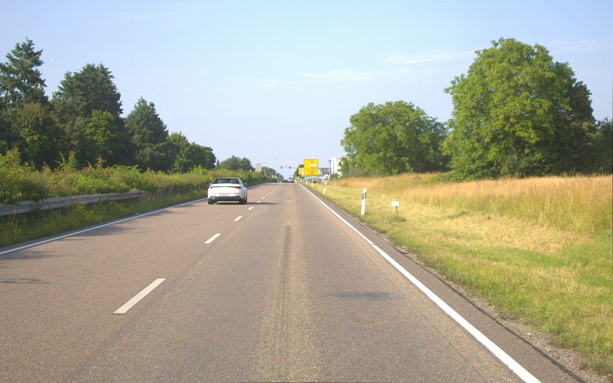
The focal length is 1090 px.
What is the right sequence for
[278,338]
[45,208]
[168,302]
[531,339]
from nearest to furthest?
[278,338] < [531,339] < [168,302] < [45,208]

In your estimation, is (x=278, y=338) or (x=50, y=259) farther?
(x=50, y=259)

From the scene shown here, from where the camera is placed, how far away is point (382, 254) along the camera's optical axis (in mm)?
21178

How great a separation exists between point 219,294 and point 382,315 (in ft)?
9.59

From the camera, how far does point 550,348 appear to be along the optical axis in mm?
10428

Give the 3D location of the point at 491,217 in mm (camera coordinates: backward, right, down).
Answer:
(-36376, 6221, 987)

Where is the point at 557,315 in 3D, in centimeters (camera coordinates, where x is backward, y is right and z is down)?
(-1227, 284, 143)

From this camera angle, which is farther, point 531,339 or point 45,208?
point 45,208

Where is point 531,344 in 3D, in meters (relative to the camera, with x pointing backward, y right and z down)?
(-10.42, 2.16, 1.49)

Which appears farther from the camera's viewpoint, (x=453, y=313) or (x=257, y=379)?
(x=453, y=313)

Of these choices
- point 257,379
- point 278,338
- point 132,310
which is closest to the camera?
point 257,379

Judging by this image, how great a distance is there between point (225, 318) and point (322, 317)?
1056 mm

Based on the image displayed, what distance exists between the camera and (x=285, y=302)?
13149 mm

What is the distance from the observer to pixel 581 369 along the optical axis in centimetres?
921

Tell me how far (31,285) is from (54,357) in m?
6.09

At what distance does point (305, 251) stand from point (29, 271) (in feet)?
20.9

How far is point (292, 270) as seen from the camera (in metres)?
17.6

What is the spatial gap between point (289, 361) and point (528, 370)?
1941 millimetres

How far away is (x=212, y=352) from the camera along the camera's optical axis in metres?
9.49

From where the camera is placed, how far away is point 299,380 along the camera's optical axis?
819 centimetres

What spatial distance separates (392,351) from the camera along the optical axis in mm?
9649

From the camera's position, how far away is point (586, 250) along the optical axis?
22.2 meters

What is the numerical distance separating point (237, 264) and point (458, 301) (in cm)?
607
